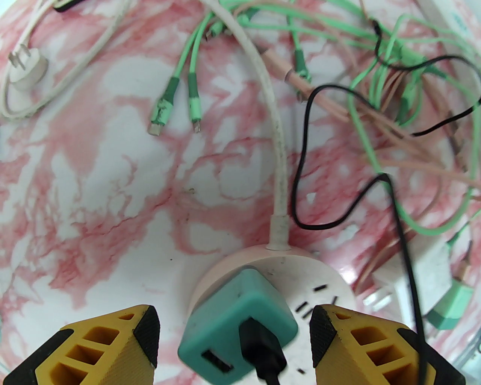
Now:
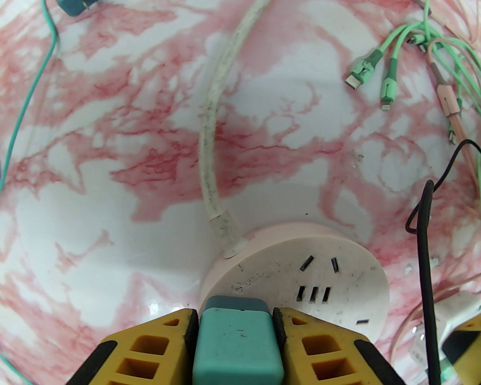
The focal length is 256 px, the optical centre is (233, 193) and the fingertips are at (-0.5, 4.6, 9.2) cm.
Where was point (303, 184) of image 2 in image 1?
[155, 238]
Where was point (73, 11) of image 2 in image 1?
out of view
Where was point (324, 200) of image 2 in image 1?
[179, 242]
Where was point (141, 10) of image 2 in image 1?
[11, 161]
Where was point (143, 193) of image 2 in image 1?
[70, 290]
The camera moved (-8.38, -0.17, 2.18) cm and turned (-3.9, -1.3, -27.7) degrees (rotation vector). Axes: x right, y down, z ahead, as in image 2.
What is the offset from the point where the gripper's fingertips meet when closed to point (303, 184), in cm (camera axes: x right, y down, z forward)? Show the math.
Same point in image 1: (155, 238)
Lens distortion: small
Without the rotation = (155, 238) rotated by (3.9, 1.3, 27.7) degrees = (154, 181)
Disparity in x = 154 - 303 = -149 px
Pixels from centre = 154 - 233 = -79 px
Depth = (focal length × move right - pixels from centre × move ahead) / disparity = (256 × (-8.38) - (-79) × 2.18) / (-149) = (-2145.28 - (-172.22)) / (-149) = -1973.06 / (-149) = 13.2 cm
Right of the camera ≈ 3.8 cm
Down from the camera ≈ -0.5 cm
From the fingertips = (right, down, depth) - fingertips = (3.8, -0.5, 13.2) - (-0.5, 4.6, 9.2) = (4.3, -5.1, 4.0) cm
Would closing now pinch that exact spot? no
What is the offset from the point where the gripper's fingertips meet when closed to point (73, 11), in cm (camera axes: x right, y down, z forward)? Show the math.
Same point in image 1: out of view, so can't triangulate
Estimated depth ≈ 10.7 cm
Right of the camera ≈ -11.0 cm
Down from the camera ≈ -12.5 cm
From the fingertips = (right, down, depth) - fingertips = (-11.0, -12.5, 10.7) - (-0.5, 4.6, 9.2) = (-10.5, -17.1, 1.5) cm
Would closing now pinch that exact spot? no
